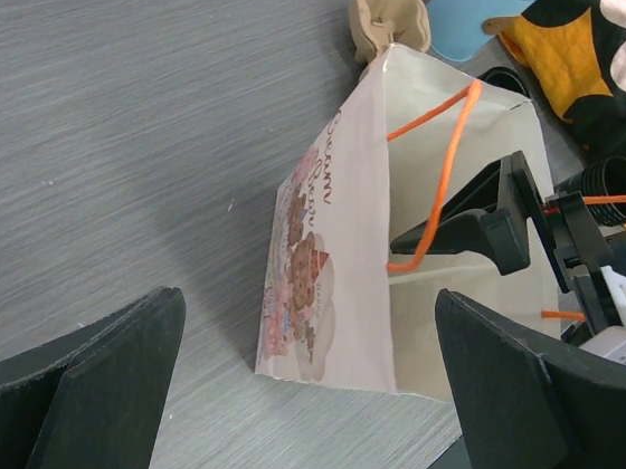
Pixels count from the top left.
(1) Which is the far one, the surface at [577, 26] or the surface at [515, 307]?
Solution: The surface at [577, 26].
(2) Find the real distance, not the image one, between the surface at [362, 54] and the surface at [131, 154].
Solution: 307 millimeters.
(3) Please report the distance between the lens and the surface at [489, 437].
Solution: 104 millimeters.
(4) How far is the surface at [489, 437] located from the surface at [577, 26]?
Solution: 699 millimeters.
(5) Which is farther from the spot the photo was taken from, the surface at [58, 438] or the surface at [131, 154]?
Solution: The surface at [131, 154].
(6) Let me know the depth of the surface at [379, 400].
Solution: 500 millimeters.
